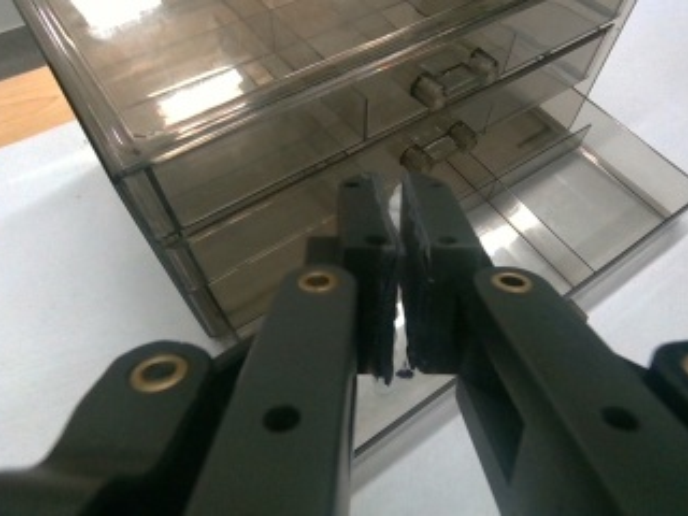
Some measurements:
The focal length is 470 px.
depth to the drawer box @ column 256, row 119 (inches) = 5
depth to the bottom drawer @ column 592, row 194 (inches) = 10
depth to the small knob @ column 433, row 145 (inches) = 8
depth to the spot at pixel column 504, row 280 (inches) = 3
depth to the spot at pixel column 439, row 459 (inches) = 7
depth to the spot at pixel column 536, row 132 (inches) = 11
